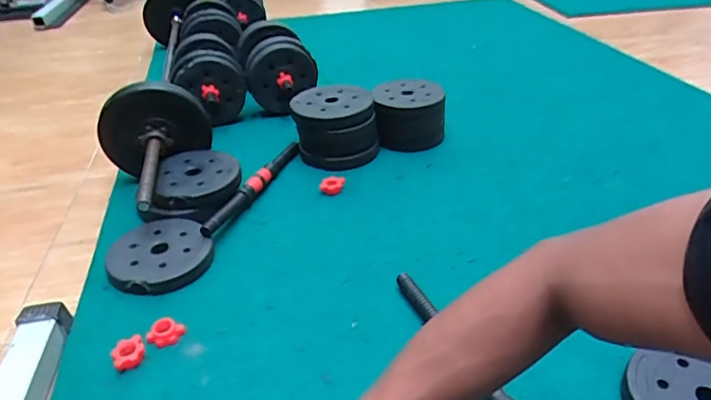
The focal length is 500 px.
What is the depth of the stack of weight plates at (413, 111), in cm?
119.0
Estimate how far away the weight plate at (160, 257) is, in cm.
87.8
